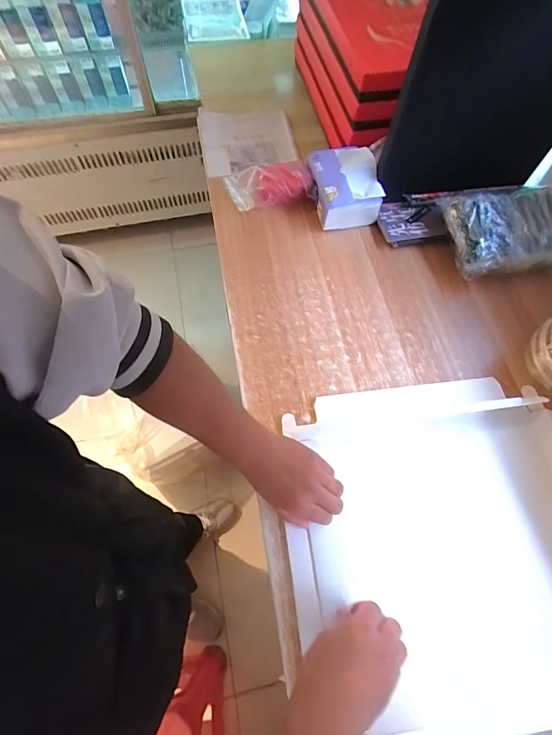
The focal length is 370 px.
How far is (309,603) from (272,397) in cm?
25.2

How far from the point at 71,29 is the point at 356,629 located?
5.009ft

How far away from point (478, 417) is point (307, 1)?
1011mm

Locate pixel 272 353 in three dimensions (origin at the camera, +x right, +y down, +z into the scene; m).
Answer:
(-0.005, -0.021, 0.550)

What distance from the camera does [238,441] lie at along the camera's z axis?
0.380 metres

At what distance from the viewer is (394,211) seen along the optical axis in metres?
0.652

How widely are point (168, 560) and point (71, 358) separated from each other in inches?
11.61

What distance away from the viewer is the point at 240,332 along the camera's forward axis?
0.553 metres

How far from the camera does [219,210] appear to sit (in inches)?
25.02

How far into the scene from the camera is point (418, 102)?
1.648 ft

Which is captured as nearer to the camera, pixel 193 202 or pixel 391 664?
pixel 391 664

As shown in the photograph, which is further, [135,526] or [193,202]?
[193,202]

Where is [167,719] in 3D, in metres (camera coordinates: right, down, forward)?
(-0.228, 0.743, 0.776)

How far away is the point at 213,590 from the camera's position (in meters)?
1.132

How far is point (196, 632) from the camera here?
1.002 meters

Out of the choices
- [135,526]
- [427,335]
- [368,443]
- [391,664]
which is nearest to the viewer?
[391,664]

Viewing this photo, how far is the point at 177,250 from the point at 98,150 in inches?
17.15

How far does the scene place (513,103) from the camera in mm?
523

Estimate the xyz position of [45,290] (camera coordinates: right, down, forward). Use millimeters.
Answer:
(-140, -47, 224)

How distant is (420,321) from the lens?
58.2 cm

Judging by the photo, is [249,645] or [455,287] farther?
[249,645]

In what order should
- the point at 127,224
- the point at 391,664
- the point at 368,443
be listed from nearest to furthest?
1. the point at 391,664
2. the point at 368,443
3. the point at 127,224

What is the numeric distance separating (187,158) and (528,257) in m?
1.121
